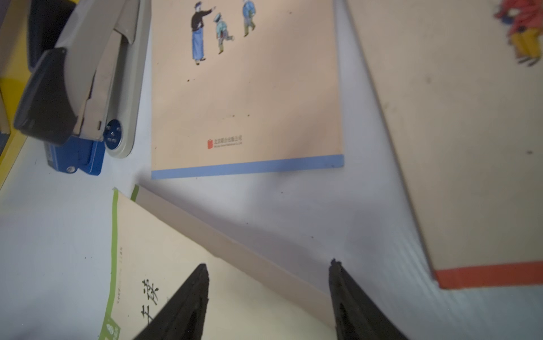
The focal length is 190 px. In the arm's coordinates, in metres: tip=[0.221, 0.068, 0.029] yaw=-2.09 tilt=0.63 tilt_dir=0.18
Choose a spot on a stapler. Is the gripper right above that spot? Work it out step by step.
Stapler: at (78, 108)
Spot straight below the gripper: (285, 253)
Error right in the image: about -0.161 m
Error up in the image: about 0.093 m
Image right, in the arm's axes = (cos(yaw), sin(yaw)) = (cos(-2.09), sin(-2.09)) = (-0.496, -0.868)
Image up, in the arm's axes = (-sin(yaw), cos(yaw)) = (0.868, -0.496)
Move = error right * image right + error up * image up = -0.161 * (-0.496, -0.868) + 0.093 * (0.868, -0.496) = (0.161, 0.094) m
Goal = tip + move = (0.221, 0.068) + (0.161, 0.094) = (0.382, 0.162) m
Distance to move = sqrt(0.161^2 + 0.094^2) = 0.186 m
Lined up (within 0.02 m)? 0.186 >= 0.02, so no
